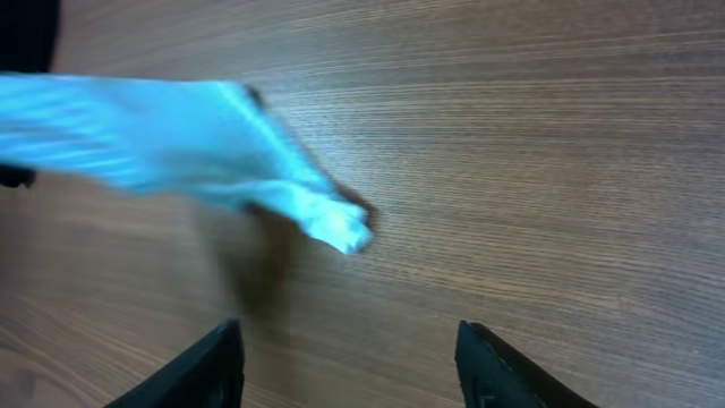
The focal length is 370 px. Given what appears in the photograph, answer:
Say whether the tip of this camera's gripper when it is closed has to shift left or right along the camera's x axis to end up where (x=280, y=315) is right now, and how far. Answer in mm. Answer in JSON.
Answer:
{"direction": "left", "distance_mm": 72}

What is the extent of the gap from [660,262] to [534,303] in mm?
76

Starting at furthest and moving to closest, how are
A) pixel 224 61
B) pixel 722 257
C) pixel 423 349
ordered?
pixel 224 61 → pixel 423 349 → pixel 722 257

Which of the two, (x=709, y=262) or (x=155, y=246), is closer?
(x=709, y=262)

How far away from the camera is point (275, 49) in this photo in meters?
0.339

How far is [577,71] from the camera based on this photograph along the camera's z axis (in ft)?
0.774

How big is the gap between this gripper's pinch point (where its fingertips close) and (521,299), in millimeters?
194

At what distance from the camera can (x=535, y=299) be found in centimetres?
24.7

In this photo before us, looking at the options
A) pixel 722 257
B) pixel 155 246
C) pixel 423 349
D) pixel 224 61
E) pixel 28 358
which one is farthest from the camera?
pixel 28 358

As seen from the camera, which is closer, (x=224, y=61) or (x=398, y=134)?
(x=398, y=134)

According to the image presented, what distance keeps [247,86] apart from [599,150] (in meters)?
0.298

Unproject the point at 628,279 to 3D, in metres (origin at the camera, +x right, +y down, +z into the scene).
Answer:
(0.166, 0.047, 0.225)

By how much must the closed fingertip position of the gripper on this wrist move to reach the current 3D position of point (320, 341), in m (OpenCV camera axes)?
(-0.034, 0.086, 0.225)

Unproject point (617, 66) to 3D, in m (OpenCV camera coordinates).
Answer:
(0.161, -0.085, 0.226)

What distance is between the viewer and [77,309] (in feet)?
1.570

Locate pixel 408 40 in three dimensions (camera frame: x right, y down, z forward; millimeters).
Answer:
(39, -127, 285)

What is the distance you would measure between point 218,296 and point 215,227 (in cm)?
7.0

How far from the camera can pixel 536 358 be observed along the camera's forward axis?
0.809ft

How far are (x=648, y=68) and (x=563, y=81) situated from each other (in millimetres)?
45

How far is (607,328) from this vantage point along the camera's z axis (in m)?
0.229

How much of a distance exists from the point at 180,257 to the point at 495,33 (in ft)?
1.200

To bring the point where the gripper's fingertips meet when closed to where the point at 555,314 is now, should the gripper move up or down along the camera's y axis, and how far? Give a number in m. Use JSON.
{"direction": "down", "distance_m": 0.039}

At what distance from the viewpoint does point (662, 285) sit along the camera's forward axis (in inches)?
8.56

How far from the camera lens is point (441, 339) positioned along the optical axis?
275 millimetres

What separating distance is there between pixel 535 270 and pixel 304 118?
221 mm

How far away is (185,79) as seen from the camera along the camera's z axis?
390mm

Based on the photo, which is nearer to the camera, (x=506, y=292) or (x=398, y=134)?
(x=506, y=292)
